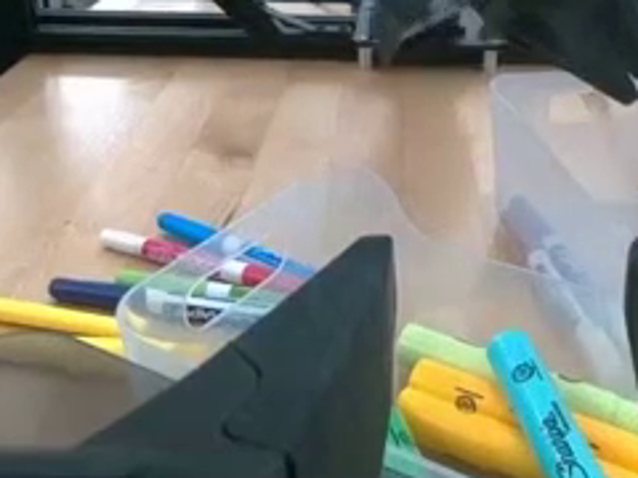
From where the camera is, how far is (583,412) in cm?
31.2

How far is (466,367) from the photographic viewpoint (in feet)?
1.13

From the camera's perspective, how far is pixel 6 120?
65.2 centimetres

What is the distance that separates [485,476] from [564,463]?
0.04m

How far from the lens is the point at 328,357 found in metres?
0.08

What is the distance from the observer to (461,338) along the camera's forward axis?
39.5 centimetres

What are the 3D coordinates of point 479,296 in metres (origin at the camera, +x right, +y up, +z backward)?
(0.080, -0.028, -0.427)

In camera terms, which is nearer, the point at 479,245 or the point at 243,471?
the point at 243,471

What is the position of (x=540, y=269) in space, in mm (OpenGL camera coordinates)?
(112, -15, -429)

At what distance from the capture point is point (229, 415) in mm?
68

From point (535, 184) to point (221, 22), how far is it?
0.42 metres

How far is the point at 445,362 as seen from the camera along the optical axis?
0.35 meters

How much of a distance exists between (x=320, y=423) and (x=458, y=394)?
0.886ft

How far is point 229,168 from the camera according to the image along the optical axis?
1.864 feet

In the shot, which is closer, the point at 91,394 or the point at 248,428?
the point at 248,428

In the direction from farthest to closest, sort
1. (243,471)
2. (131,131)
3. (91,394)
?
(131,131) → (91,394) → (243,471)

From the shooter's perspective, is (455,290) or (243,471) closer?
(243,471)

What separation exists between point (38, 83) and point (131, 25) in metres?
0.11

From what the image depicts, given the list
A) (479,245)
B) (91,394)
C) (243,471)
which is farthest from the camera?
(479,245)

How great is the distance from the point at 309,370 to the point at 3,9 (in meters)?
0.74

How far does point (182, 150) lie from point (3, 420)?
0.887 feet

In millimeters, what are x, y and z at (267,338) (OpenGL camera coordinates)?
(-4, -9, -81)

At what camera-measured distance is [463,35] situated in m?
0.72
